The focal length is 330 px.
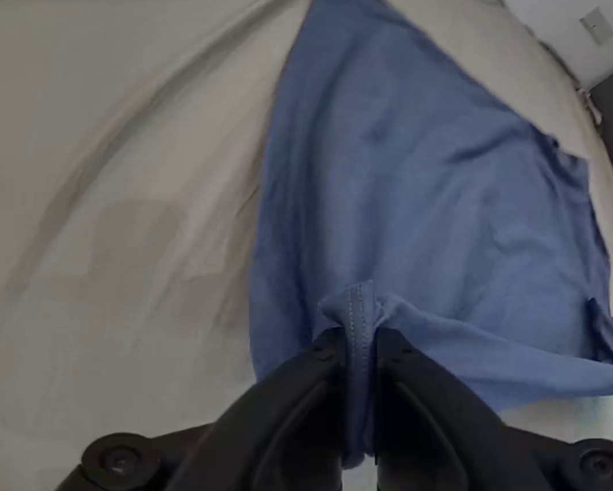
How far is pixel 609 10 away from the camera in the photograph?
62.7 cm

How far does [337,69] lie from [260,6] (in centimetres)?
10.4

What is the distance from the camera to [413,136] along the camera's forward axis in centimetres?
27.2

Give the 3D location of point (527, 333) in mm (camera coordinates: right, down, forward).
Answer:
(215, 98, 271)

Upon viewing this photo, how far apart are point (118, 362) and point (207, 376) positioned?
0.048 metres

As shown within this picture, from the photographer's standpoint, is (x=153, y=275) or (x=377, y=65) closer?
(x=153, y=275)

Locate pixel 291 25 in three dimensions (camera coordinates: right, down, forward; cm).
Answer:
(-2.2, -20.9, 26.6)

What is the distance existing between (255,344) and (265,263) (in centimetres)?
4.9

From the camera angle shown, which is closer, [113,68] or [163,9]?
[113,68]

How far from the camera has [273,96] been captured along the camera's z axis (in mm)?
236

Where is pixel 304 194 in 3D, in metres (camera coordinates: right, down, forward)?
(-0.001, -0.034, 0.222)

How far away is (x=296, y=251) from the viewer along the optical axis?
20.7 cm

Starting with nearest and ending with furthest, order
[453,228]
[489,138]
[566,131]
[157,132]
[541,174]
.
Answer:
[157,132] → [453,228] → [489,138] → [541,174] → [566,131]

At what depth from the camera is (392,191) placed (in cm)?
24.4

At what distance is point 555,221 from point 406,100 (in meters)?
0.298

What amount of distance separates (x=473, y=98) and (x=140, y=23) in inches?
15.25

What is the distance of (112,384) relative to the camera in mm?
145

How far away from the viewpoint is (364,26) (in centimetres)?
29.8

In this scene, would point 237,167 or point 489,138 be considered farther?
point 489,138

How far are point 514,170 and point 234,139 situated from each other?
0.342 meters

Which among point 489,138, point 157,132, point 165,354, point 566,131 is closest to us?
point 165,354

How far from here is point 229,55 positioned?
0.743 feet

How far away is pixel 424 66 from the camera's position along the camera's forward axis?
0.321 meters
